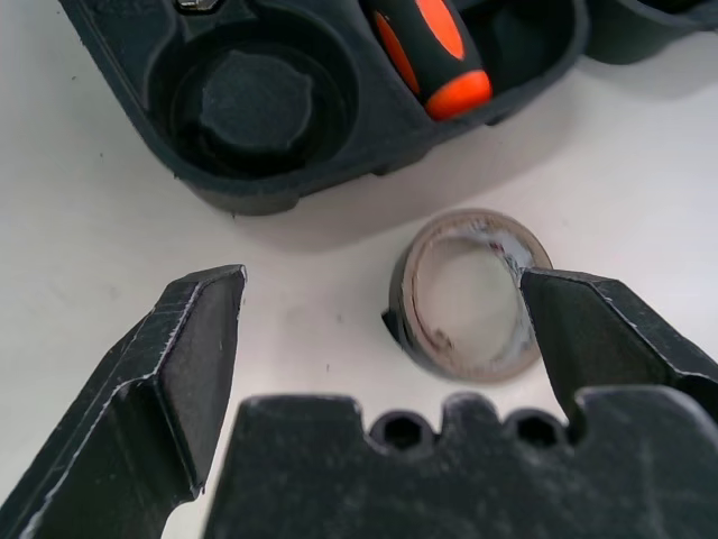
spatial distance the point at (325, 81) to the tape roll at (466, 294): 0.078 metres.
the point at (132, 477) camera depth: 0.058 metres.
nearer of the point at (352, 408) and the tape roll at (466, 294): The point at (352, 408).
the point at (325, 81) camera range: 0.136 metres.
